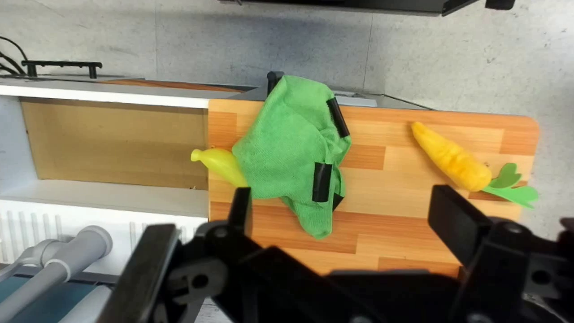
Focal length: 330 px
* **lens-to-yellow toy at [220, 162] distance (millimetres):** 410
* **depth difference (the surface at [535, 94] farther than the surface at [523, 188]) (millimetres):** 500
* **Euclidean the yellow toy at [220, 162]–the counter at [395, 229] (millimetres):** 239
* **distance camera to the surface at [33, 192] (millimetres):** 512
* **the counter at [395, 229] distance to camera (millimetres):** 426
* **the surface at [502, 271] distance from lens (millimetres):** 80
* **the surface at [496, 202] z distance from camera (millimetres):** 408
